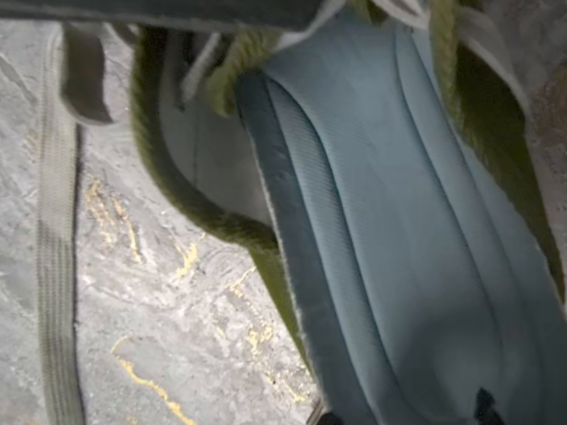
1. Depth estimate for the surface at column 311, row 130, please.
Roughly 13 cm.
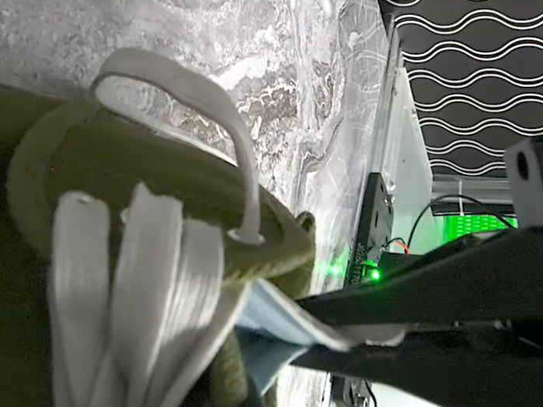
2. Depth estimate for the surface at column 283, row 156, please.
Roughly 33 cm.
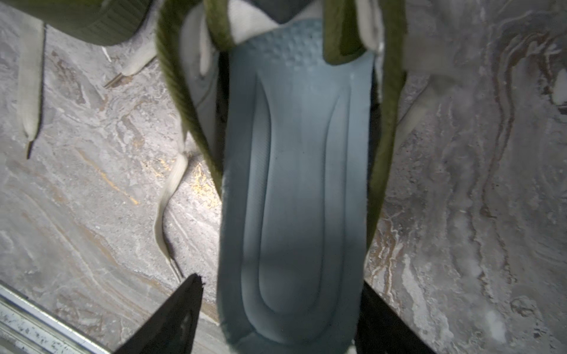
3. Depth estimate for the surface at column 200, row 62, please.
Roughly 6 cm.
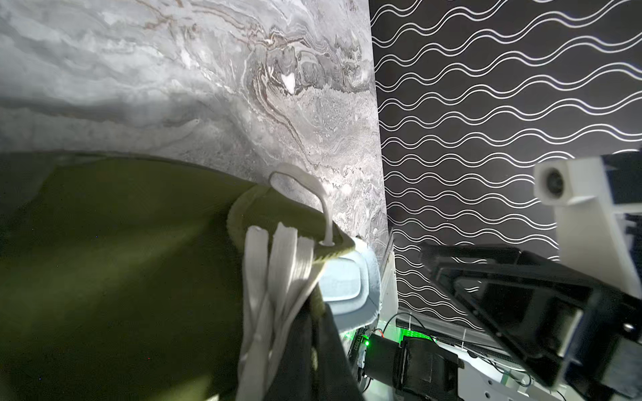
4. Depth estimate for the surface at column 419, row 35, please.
Roughly 43 cm.
